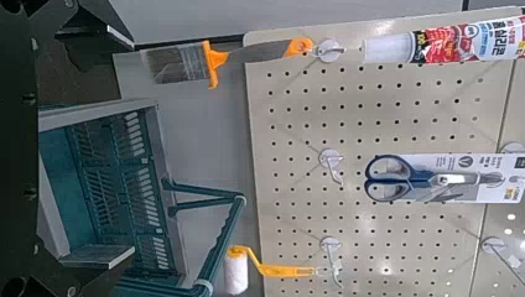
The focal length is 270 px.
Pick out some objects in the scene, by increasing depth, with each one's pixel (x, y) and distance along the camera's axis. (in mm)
silicone sealant tube: [503, 38], 297 mm
blue handled scissors: [389, 177], 371 mm
white pegboard hook: [328, 51], 409 mm
yellow paint roller: [235, 259], 448 mm
beige pegboard: [316, 125], 453 mm
white pegboard hook: [329, 159], 462 mm
white pegboard hook: [493, 245], 471 mm
white pegboard hook: [329, 244], 510 mm

